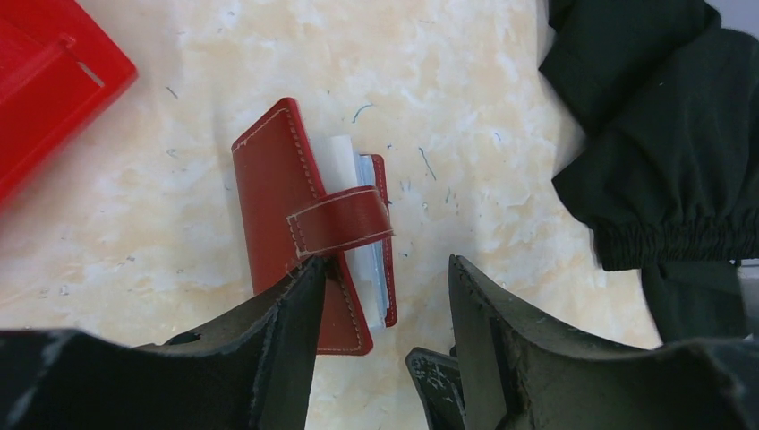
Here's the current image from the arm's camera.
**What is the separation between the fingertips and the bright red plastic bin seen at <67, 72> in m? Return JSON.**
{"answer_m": 0.142}

